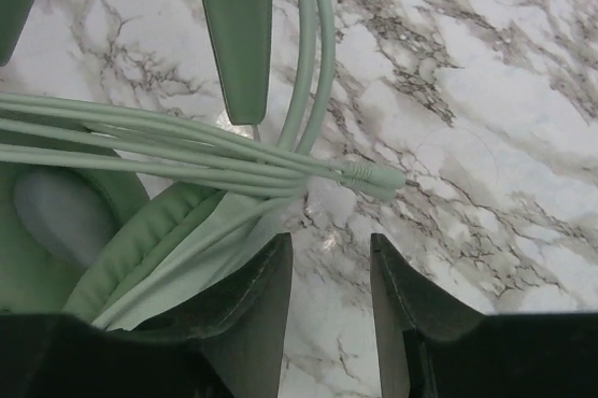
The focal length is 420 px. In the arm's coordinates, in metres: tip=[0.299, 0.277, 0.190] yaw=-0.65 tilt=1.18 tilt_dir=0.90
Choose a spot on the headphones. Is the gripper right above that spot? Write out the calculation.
Headphones: pixel (109, 255)
Going straight down, the gripper lands at: (326, 285)
Error right in the picture ≈ -0.078 m
Error up in the picture ≈ -0.004 m
Picture right, in the arm's axes = (cos(yaw), sin(yaw)) = (cos(-0.65), sin(-0.65)) = (0.796, -0.605)
Picture up, in the arm's axes = (-sin(yaw), cos(yaw)) = (0.605, 0.796)
Move = error right × picture right + error up × picture up = -0.078 × (0.796, -0.605) + (-0.004) × (0.605, 0.796) = (-0.065, 0.044) m
New position = tip + move = (0.299, 0.277) + (-0.065, 0.044) = (0.234, 0.321) m
Distance to move = √((-0.065)² + 0.044²) = 0.078 m
Lined up (within 0.02 m)? 0.078 ≥ 0.02, so no
